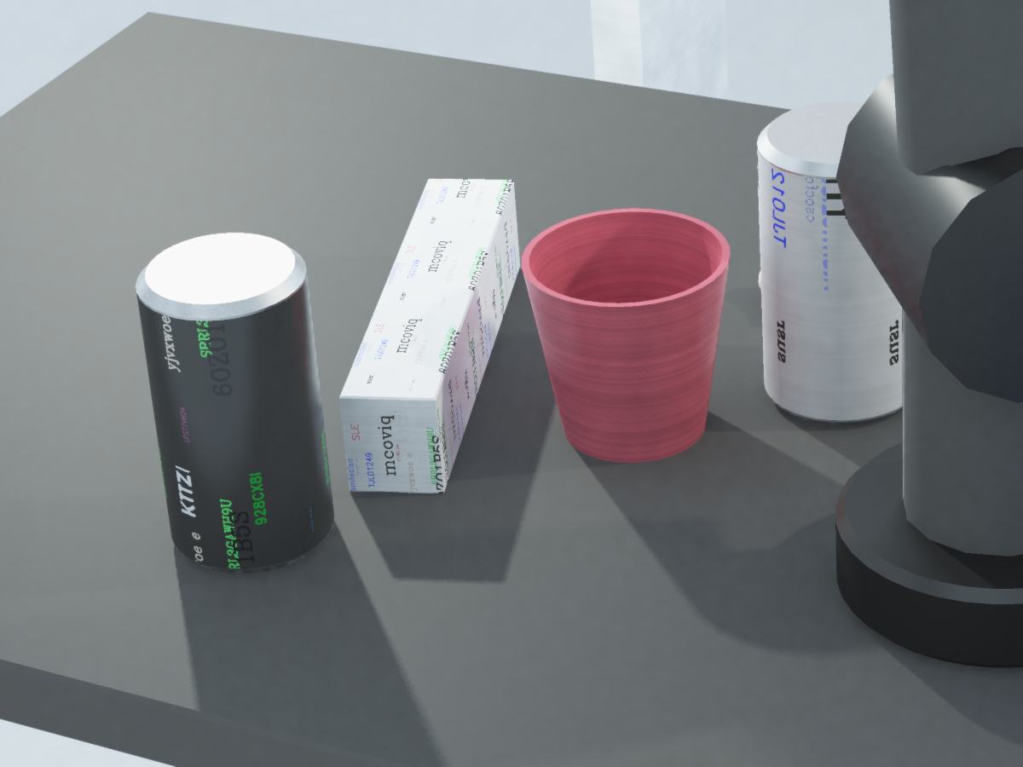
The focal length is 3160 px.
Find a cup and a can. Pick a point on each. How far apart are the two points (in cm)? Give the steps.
Cup: at (629, 351), depth ≈ 127.1 cm
Can: at (236, 401), depth ≈ 121.1 cm
Gap across the image ≈ 15.4 cm
Depth gap = 127.1 - 121.1 = 6.0 cm
Distance = sqrt(gap across the image^2 + depth gap^2) = sqrt(15.4^2 + 6.0^2) = 16.5 cm
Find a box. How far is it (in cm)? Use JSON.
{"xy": [430, 338], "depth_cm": 131.6}
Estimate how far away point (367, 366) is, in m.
1.299
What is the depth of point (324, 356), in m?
1.402
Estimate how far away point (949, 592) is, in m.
1.153
